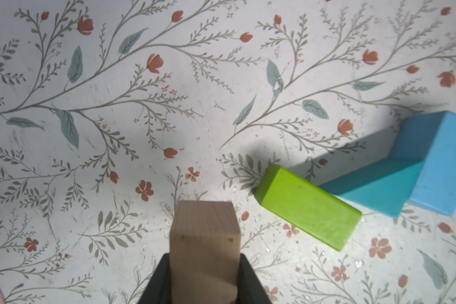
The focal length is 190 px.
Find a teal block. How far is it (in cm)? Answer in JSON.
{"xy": [379, 186], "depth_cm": 12.5}
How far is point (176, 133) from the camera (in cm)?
16.7
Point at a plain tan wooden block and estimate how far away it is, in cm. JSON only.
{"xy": [205, 234], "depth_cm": 7.8}
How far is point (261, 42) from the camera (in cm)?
15.8
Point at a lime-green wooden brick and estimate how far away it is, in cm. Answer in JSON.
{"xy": [309, 208], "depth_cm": 12.9}
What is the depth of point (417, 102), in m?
0.15
